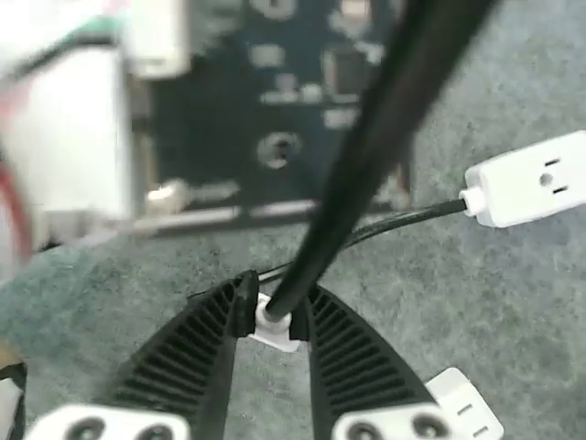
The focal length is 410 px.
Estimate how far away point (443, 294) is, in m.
0.194
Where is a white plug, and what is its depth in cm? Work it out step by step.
Location: (524, 185)
Endpoints: (518, 150), (539, 217)
Span in the image = √((539 - 518)² + (217 - 150)²) = 70 px
Actual span ≈ 3.0 cm
Distance from the camera = focal length × actual span / span in the image = 410 × 3.0 / 70 = 17.6 cm
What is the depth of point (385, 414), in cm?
7.5
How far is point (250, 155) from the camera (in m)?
0.053
